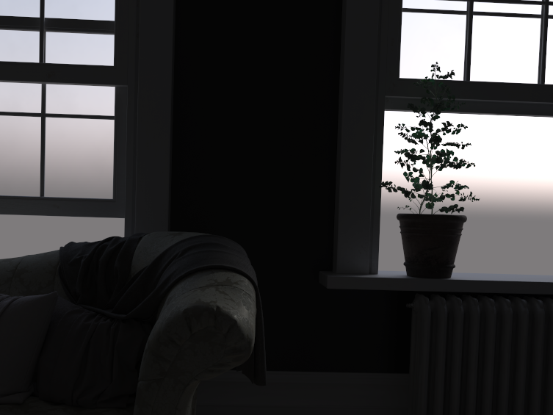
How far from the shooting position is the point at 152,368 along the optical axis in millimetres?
2018

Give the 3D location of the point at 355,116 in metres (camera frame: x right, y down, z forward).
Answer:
(0.43, -0.50, 3.61)

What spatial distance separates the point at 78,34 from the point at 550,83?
8.63 feet

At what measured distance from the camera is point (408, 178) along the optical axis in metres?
3.70

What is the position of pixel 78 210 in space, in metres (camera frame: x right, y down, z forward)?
(-1.09, 0.02, 3.57)

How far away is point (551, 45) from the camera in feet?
12.3

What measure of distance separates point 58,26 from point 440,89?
2.11 meters

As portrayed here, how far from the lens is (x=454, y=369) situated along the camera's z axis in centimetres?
340

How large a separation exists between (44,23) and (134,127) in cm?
73

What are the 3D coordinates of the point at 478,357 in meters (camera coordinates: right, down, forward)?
(1.12, 0.83, 3.59)

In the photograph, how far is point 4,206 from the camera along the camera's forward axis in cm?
354

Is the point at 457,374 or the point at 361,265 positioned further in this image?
the point at 361,265

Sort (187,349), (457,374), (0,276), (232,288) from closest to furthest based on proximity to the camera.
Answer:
(187,349)
(232,288)
(0,276)
(457,374)

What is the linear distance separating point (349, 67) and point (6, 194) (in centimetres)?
201

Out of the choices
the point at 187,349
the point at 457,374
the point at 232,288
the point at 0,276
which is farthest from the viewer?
the point at 457,374

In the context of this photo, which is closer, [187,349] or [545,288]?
[187,349]

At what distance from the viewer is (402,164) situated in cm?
349

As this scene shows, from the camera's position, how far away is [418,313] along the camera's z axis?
3.47 meters

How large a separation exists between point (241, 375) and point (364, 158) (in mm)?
1411

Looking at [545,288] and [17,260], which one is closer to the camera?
[17,260]

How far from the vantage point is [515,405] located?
3440 millimetres

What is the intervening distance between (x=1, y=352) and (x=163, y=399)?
0.90m

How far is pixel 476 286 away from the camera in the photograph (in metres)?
3.50
